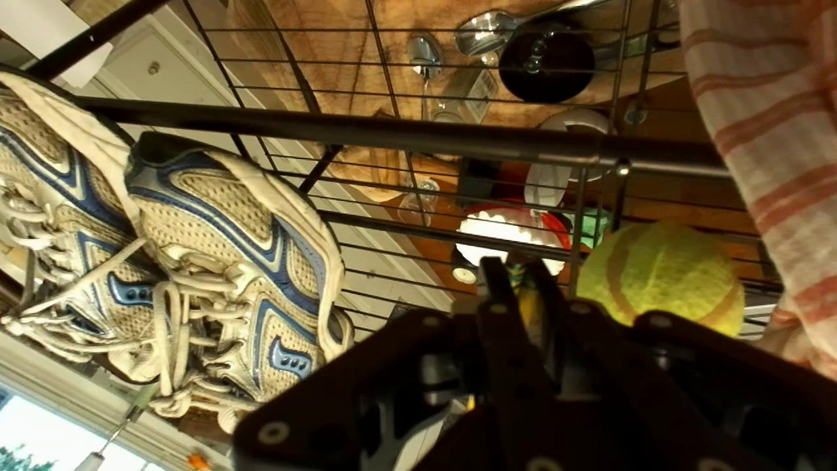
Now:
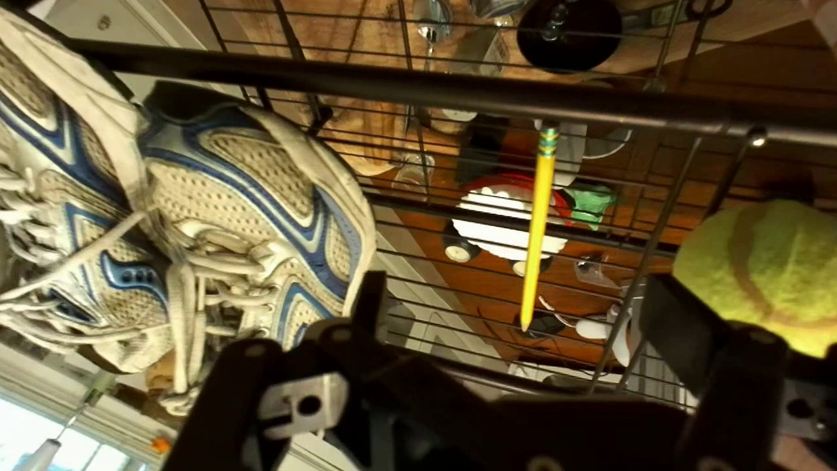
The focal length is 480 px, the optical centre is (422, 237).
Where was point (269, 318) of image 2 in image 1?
[245, 331]
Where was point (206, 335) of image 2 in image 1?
[191, 345]
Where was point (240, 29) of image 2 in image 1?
[258, 73]
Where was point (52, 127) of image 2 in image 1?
[66, 170]
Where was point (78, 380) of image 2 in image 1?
[122, 397]
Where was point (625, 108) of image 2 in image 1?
[516, 145]
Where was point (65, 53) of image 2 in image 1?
[77, 111]
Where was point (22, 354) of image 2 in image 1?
[74, 373]
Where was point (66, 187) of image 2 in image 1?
[78, 219]
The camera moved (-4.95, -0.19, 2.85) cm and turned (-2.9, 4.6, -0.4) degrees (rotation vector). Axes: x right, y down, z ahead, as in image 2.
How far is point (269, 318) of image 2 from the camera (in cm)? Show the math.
In image 1: (245, 331)
Lens distortion: small
Corrected for the turn = (245, 331) rotated by (2.9, -4.6, 0.4) degrees = (201, 307)
Parallax in x = 201 - 269 = -68 px
Pixels from centre = 201 - 422 = -221 px
Depth = (focal length * move right - pixels from centre * move ahead) / parallax = (480 * (-4.95) - (-221) * 2.85) / (-68) = (-2376 - (-629.85)) / (-68) = -1746.15 / (-68) = 25.7 cm
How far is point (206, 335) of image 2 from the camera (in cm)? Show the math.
In image 1: (191, 345)
Lens distortion: small
Corrected for the turn = (191, 345) rotated by (2.9, -4.6, 0.4) degrees = (144, 322)
Parallax in x = 144 - 206 = -62 px
Pixels from centre = 144 - 422 = -278 px
Depth = (focal length * move right - pixels from centre * move ahead) / parallax = (480 * (-4.95) - (-278) * 2.85) / (-62) = (-2376 - (-792.3)) / (-62) = -1583.7 / (-62) = 25.5 cm
